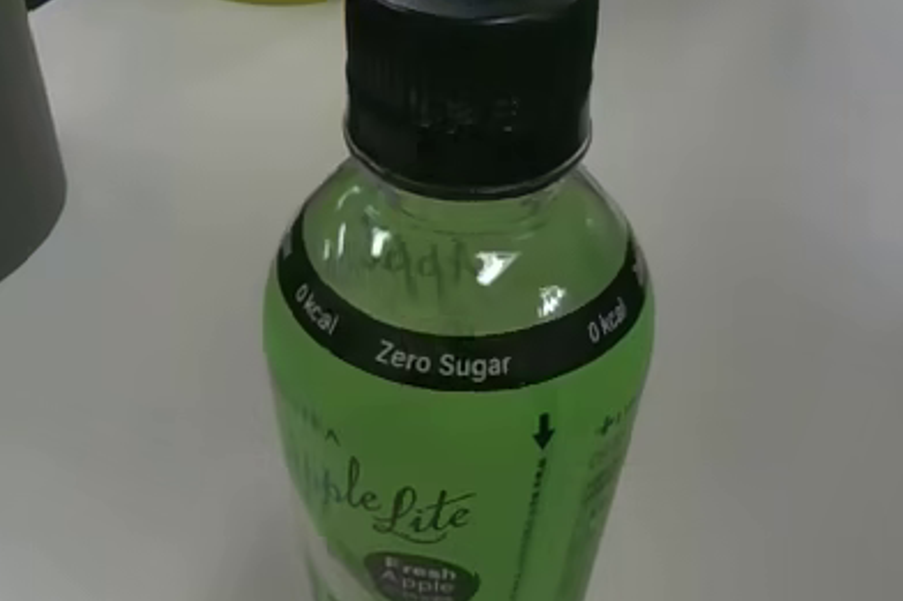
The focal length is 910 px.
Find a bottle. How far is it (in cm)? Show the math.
Position in the image: (464, 459)
Opposite edges: (265, 301), (639, 397)
Size in pixels = sqrt((639 - 265)^2 + (397 - 301)^2) = 386 px
Physical size ≈ 5.9 cm
Distance = focal length * physical size / size in pixels = 910 * 5.9 / 386 = 13.9 cm
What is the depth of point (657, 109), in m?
0.46
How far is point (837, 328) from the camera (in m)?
0.36
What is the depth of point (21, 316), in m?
0.36
